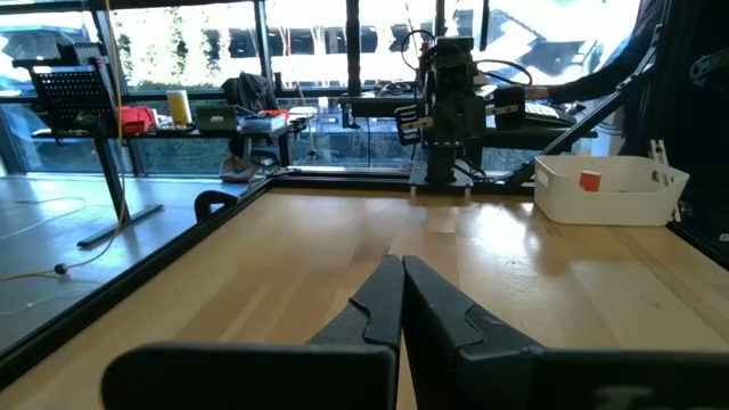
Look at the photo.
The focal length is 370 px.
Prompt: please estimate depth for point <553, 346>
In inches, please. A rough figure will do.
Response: Roughly 13 in from the viewpoint.

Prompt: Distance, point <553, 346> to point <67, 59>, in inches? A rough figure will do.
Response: Roughly 100 in in a straight line.

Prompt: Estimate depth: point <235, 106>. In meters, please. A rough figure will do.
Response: About 2.01 m from the camera.

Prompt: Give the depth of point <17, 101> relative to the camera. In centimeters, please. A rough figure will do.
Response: Roughly 348 cm.

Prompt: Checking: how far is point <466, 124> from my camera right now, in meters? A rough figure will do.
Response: That's 0.51 m.

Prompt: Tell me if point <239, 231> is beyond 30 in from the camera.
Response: Nope

